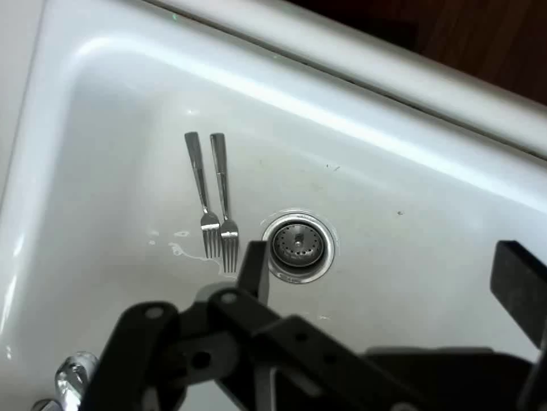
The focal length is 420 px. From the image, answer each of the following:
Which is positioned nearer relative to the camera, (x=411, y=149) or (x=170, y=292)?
(x=411, y=149)

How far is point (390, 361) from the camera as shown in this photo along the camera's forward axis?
9.2 centimetres

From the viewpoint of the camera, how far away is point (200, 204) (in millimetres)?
645

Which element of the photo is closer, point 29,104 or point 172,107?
point 29,104

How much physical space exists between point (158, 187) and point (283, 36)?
0.333 metres

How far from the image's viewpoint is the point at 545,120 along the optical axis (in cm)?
37.3

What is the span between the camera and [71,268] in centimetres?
57.8

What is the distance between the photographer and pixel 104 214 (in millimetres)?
600

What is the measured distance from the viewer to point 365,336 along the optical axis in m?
0.662

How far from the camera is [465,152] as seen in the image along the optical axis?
0.381m

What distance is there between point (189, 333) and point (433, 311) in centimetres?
60.2

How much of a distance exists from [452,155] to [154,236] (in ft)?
1.513

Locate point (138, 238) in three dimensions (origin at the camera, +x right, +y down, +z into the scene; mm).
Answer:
(-209, 52, 663)

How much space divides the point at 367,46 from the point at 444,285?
399 millimetres

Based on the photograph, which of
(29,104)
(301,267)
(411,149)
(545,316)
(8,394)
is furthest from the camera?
(301,267)

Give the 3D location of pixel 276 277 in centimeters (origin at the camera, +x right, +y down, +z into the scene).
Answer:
(0.5, 11.6, 66.8)

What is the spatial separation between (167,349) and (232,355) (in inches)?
0.80

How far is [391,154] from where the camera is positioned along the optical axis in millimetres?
412

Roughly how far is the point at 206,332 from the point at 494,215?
1.880ft

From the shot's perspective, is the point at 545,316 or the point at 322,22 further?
the point at 322,22

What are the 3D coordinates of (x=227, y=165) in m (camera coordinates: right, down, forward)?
(-0.068, -0.059, 0.625)

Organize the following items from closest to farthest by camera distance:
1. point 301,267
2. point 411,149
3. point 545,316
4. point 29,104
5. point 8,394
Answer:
point 545,316
point 411,149
point 29,104
point 8,394
point 301,267

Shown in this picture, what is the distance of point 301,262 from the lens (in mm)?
663
